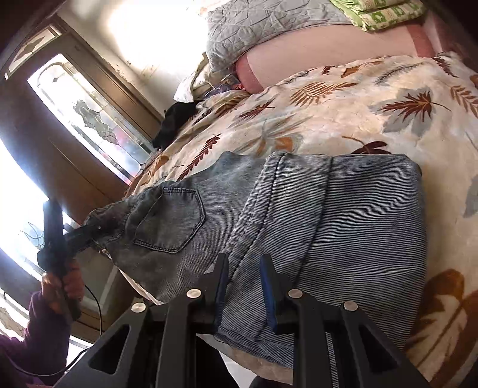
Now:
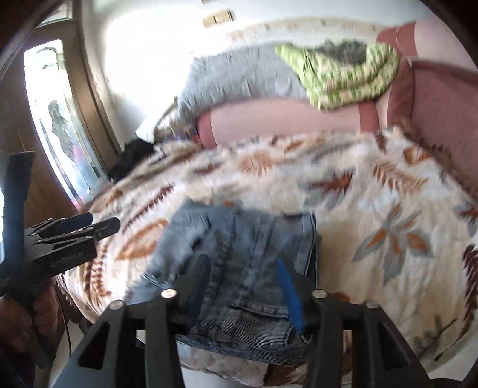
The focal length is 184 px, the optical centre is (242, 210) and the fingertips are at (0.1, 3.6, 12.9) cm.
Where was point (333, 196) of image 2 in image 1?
[417, 120]
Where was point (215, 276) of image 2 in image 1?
[253, 261]
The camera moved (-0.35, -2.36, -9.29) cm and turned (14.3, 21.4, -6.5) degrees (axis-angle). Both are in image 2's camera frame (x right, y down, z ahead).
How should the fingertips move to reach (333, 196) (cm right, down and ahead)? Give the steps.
In image 1: (417, 120)
Lens distortion: too large to triangulate
Estimated depth ≈ 32.1 cm
Right of the camera ≈ 17.5 cm
Down from the camera ≈ -2.6 cm
From the fingertips = (right, down, depth) - fingertips = (17.5, -2.6, 32.1) - (0.1, 3.6, 12.9) = (17.4, -6.2, 19.2) cm
Would closing now pinch that exact spot? no
